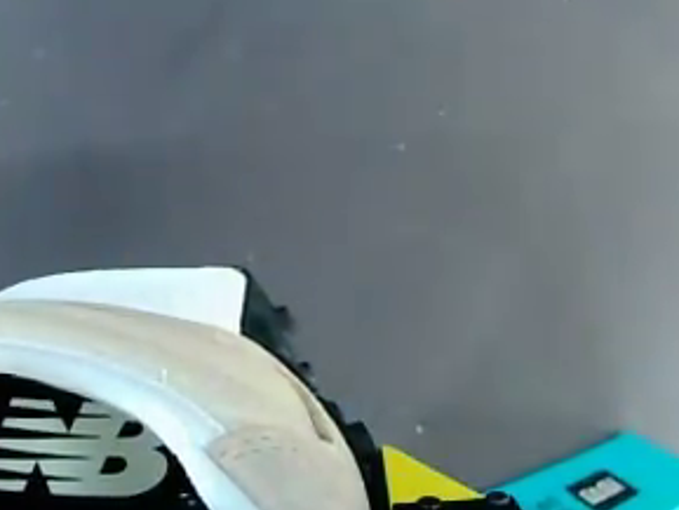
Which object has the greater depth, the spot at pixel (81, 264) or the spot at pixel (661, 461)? the spot at pixel (661, 461)
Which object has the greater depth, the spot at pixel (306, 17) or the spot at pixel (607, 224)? the spot at pixel (607, 224)
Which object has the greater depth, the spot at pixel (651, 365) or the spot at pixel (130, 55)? the spot at pixel (651, 365)
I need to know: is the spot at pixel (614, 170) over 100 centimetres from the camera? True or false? false
